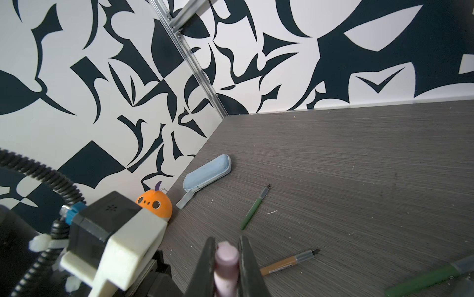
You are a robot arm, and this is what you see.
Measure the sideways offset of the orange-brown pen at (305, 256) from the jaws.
right: 12.9 centimeters

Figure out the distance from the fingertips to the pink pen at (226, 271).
2.4 centimeters

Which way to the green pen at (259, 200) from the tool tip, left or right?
right

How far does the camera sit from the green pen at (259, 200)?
39.8 centimeters

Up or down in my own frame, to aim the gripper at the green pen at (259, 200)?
down

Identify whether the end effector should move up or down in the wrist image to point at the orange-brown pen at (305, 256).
down

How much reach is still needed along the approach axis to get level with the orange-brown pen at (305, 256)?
11.5 centimeters

